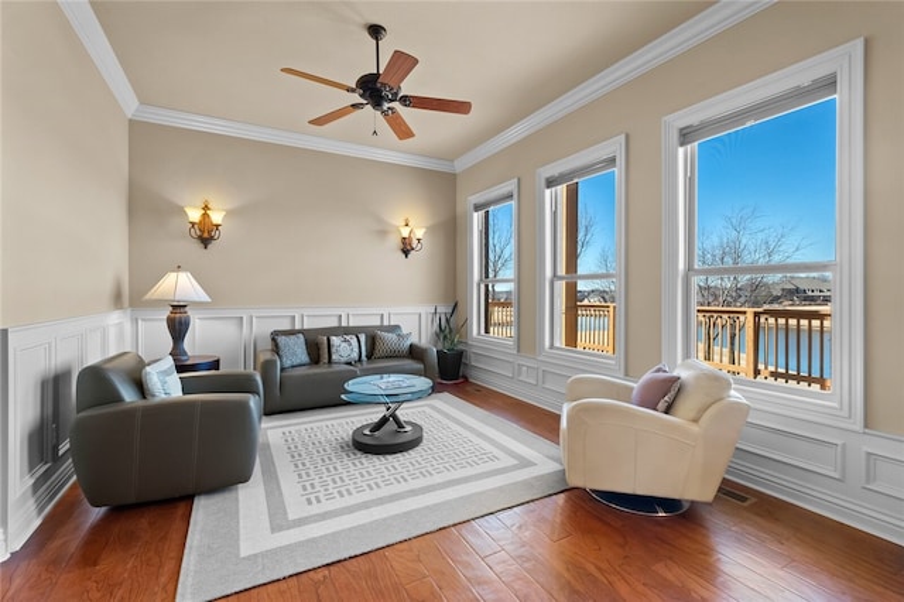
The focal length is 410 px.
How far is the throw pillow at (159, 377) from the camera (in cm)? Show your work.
Opposite edges: (165, 356), (164, 398)
Physical span ≈ 26.7 cm
Apparent span = √((165 - 164)² + (398 - 356)²) = 42 px
Depth = focal length · physical span / apparent span = 410 · 26.7 / 42 = 260.6 cm
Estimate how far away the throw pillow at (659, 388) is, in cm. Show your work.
Opposite edges: (664, 365), (642, 408)
Physical span ≈ 28.6 cm
Apparent span = √((664 - 642)² + (408 - 365)²) = 48 px
Depth = focal length · physical span / apparent span = 410 · 28.6 / 48 = 244.3 cm
